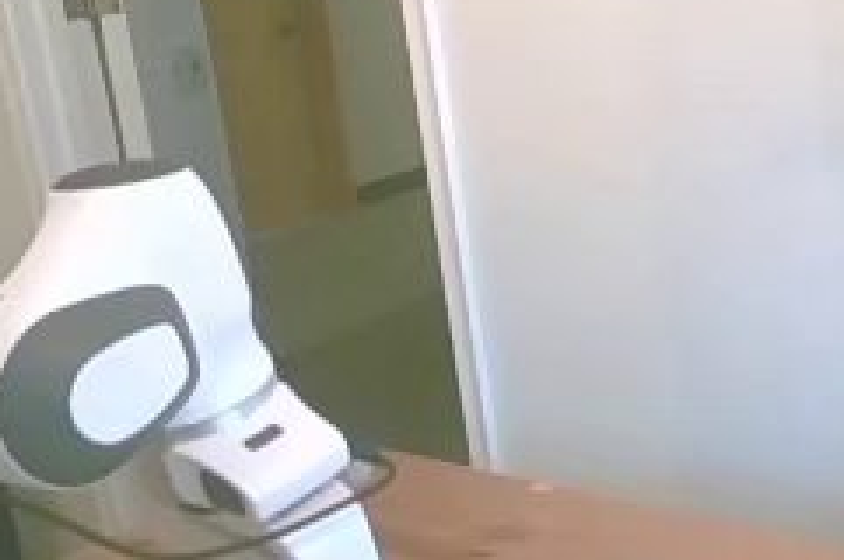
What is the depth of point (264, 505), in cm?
68.5
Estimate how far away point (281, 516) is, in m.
0.699
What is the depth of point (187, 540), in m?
0.814
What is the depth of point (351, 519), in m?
0.712
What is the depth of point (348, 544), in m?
0.710
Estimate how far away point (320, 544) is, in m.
0.700
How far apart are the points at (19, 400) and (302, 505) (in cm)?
15.9
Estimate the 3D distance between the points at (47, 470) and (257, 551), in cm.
15.3
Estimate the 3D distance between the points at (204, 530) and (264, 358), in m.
0.121
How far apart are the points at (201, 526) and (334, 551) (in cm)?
12.2
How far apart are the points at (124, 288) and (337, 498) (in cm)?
15.5
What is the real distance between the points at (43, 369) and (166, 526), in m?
0.242
